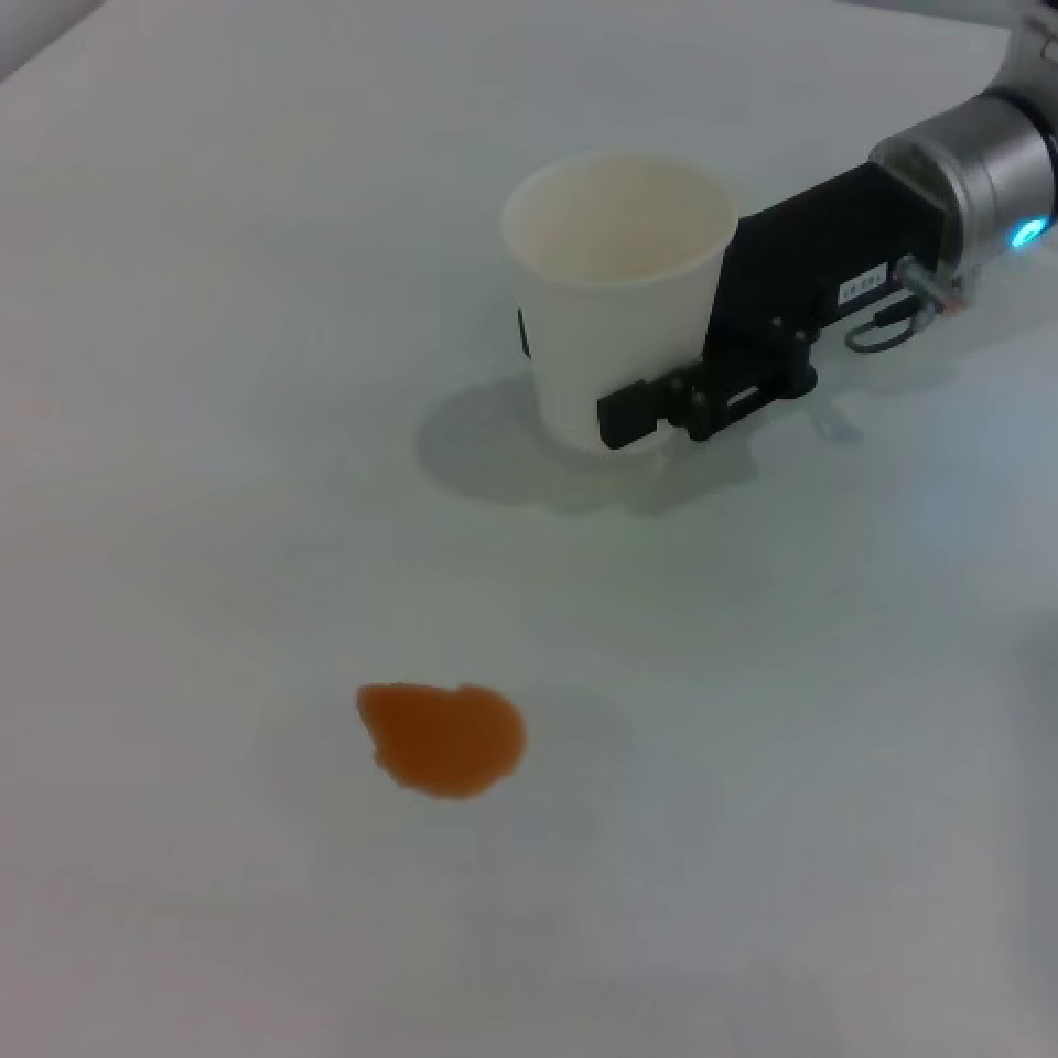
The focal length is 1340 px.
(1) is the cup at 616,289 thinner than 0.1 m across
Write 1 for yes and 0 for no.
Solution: 1
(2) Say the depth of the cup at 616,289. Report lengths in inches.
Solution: 16.0 in
